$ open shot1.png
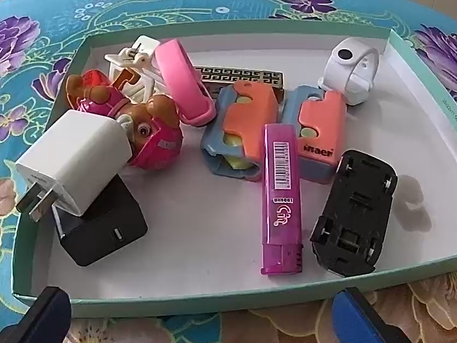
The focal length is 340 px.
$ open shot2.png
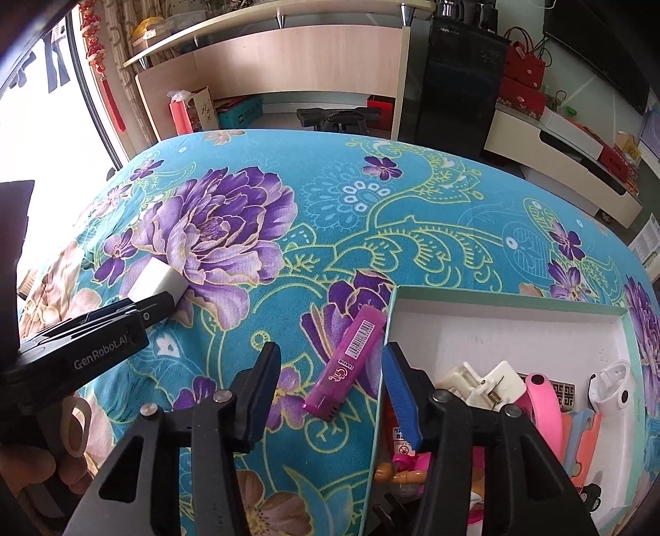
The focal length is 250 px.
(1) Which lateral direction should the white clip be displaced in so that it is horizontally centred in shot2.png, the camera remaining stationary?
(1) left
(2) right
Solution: 1
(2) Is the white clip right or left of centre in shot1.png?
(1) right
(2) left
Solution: 2
